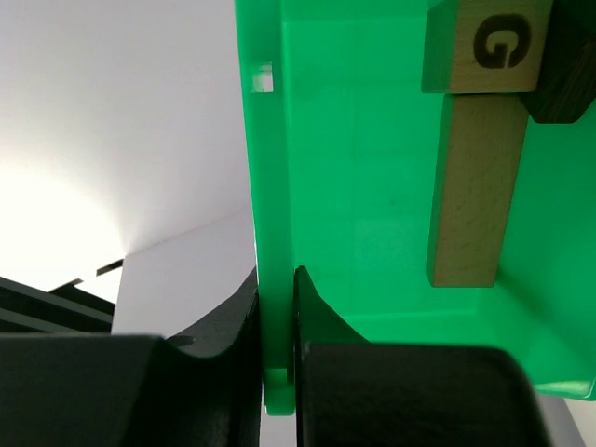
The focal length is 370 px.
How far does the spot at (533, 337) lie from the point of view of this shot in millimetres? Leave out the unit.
164
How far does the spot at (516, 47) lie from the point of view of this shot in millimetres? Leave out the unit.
135
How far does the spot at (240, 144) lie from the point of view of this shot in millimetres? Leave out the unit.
688
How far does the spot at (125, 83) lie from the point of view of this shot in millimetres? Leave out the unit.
546
